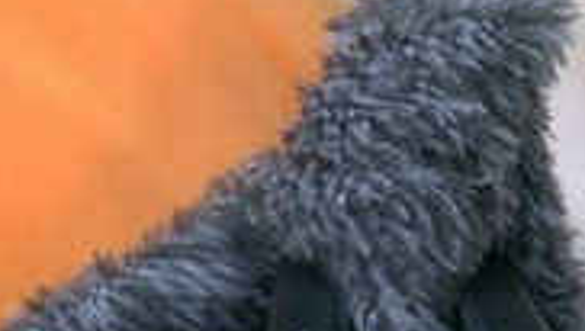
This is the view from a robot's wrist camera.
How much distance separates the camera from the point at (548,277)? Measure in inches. Around 3.6 inches
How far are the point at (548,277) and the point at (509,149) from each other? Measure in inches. Around 0.8 inches
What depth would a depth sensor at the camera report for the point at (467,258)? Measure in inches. Around 3.3 inches
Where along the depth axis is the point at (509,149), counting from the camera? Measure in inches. Around 3.4 inches
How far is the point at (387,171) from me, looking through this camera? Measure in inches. Around 3.3 inches
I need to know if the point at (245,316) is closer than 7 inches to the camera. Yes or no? Yes
